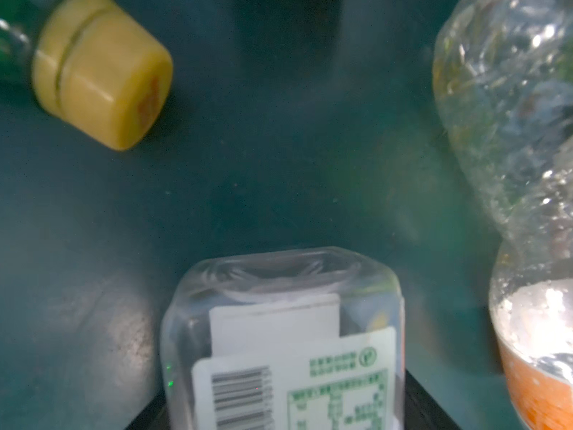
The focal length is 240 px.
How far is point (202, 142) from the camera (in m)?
0.085
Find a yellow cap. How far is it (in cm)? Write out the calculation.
Location: (101, 80)
Edge pixels: (70, 123), (131, 17)
Span in pixels = √((131 - 70)² + (123 - 17)²) = 122 px
True span ≈ 2.8 cm
Depth = focal length · true span / span in pixels = 240 · 2.8 / 122 = 5.5 cm
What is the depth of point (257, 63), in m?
0.085
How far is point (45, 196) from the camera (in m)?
0.077
